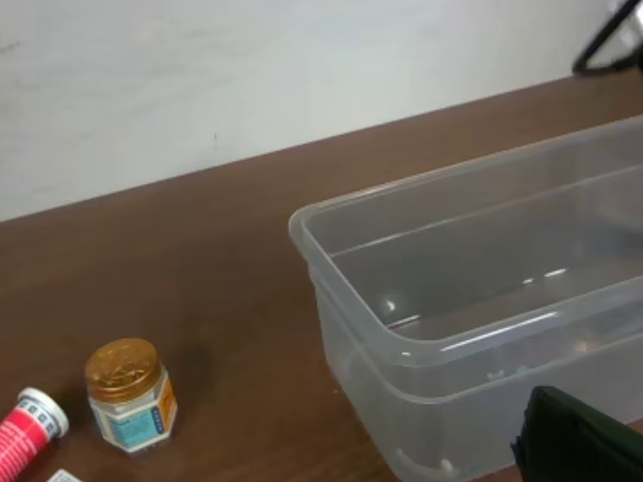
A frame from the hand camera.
how much to nudge the hand left or right for the red tube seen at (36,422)

Approximately 4.5 in left.

Is the jar less than 20 in away from the gripper tips or not?

yes

What is the distance between the camera and the red tube?

The depth is 12.1 in.

